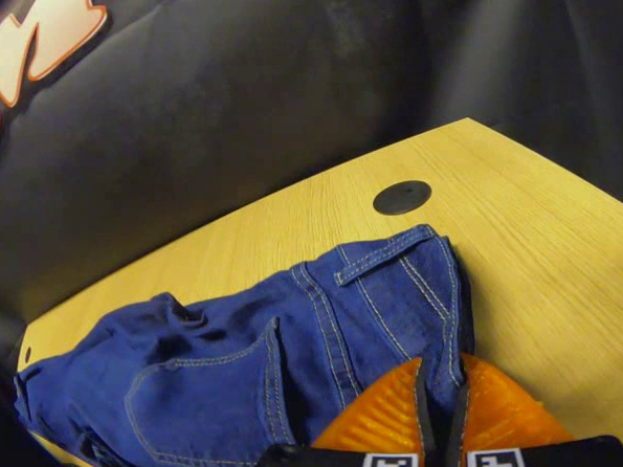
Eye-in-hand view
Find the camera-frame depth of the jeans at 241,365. about 8 inches
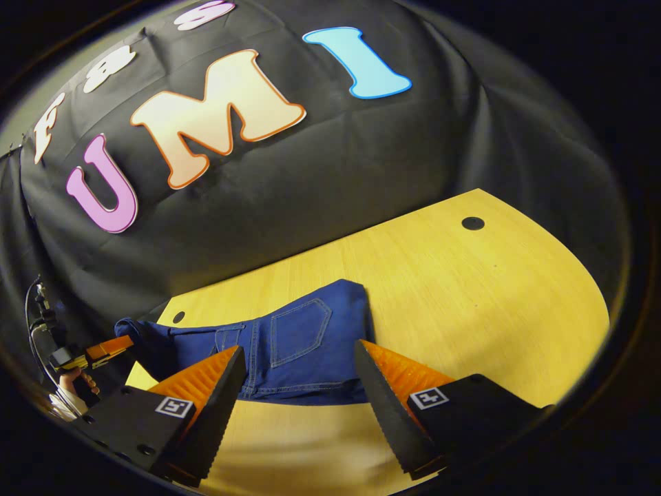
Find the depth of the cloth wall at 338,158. about 18 inches
